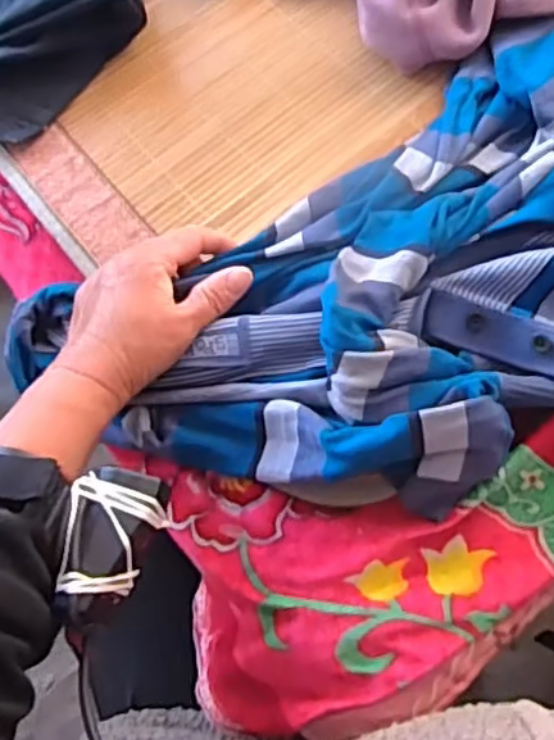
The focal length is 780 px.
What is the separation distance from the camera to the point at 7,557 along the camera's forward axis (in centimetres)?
36.4

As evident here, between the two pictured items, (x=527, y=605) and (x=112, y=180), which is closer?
(x=527, y=605)

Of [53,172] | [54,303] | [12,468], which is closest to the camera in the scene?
[12,468]

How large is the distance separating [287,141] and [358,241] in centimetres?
12.3

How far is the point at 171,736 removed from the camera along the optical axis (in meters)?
0.48

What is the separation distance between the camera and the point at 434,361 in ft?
1.32

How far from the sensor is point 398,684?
0.40 metres

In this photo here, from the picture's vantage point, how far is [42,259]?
0.55m

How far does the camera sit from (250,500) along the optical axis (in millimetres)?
444

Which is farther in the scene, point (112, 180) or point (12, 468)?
point (112, 180)

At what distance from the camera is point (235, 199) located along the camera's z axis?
0.52m

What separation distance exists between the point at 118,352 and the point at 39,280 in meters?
0.15

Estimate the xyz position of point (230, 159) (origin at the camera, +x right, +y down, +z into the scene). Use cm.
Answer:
(-3.1, -14.4, 53.2)

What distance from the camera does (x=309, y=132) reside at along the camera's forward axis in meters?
0.53

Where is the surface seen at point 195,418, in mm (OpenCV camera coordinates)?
(-45, 27, 452)

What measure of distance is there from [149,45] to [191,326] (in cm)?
26.7

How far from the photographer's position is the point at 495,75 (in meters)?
0.48

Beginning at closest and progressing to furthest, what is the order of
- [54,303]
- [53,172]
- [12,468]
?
[12,468]
[54,303]
[53,172]

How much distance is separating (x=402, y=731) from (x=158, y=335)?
0.740 feet

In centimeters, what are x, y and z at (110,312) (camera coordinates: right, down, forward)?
(-8.8, -3.2, 43.2)

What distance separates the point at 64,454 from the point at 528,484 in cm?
24.6

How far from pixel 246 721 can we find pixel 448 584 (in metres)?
0.14
